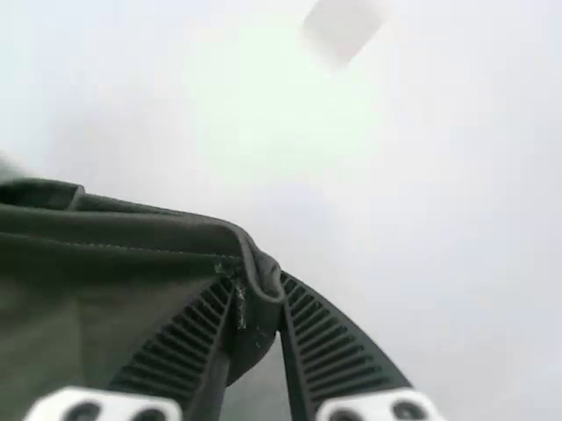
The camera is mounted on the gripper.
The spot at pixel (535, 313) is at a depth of 49 cm.
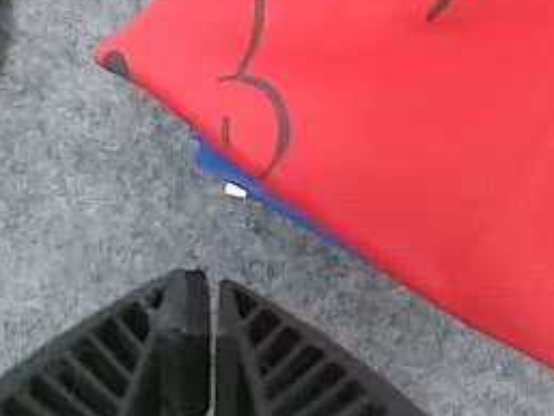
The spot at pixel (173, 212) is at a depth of 28 cm.
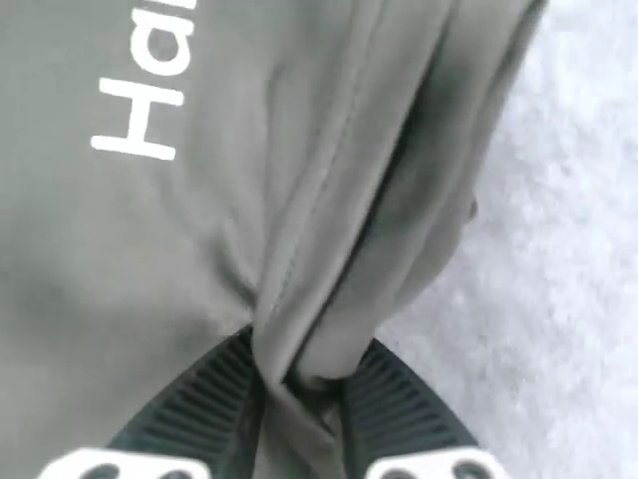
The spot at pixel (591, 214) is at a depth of 18 cm.
